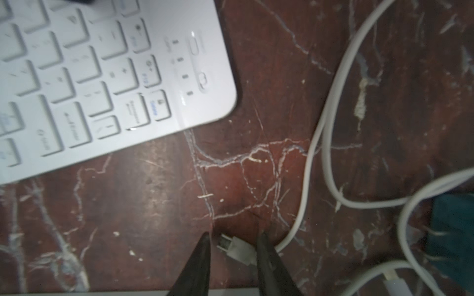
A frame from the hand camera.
> Gripper-to-white plug alignment offset, please.
right by 0.2 cm, down by 1.0 cm
> How should I move, left or right, to get my gripper in line with the white keyboard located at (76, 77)?
left
> What is the remaining forward travel for the fingers to reach the white keyboard?
2.9 cm
